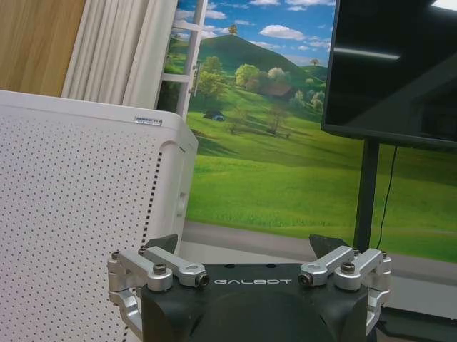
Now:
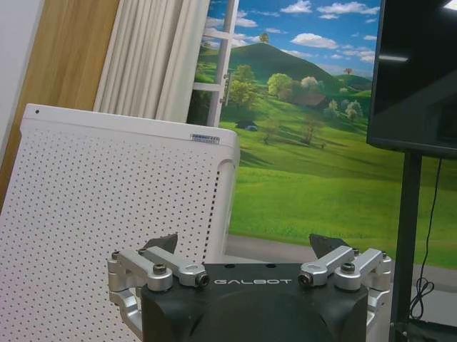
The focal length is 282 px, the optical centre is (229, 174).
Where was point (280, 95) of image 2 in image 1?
[248, 85]
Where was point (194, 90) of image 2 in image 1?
[164, 81]
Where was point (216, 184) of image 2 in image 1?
[157, 165]
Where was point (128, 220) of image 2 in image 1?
[72, 200]
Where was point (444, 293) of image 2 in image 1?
[403, 279]
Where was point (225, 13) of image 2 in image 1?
[195, 5]
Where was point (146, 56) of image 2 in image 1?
[113, 47]
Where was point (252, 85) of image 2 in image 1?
[220, 76]
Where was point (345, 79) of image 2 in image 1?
[312, 70]
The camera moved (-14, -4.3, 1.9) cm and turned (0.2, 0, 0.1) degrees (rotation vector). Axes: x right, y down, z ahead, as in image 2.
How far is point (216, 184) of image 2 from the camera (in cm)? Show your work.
Same point in image 1: (157, 165)
Lens distortion: small
Without the rotation = (157, 165) rotated by (-0.2, 0, -0.1) degrees = (157, 166)
Parallax in x = 157 − 216 = -59 px
Pixels from centre = 157 − 229 = -72 px
Depth = (focal length × move right − pixels from centre × move ahead) / parallax = (282 × (-14) − (-72) × 1.9) / (-59) = (-3948 − (-136.8)) / (-59) = -3811.2 / (-59) = 64.6 cm
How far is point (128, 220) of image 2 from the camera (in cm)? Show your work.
Same point in image 1: (72, 200)
Lens distortion: small
Without the rotation = (72, 200) rotated by (-0.2, 0, -0.1) degrees = (72, 201)
Parallax in x = 72 − 128 = -56 px
Pixels from centre = 72 − 229 = -157 px
Depth = (focal length × move right − pixels from centre × move ahead) / parallax = (282 × (-14) − (-157) × 1.9) / (-56) = (-3948 − (-298.3)) / (-56) = -3649.7 / (-56) = 65.2 cm
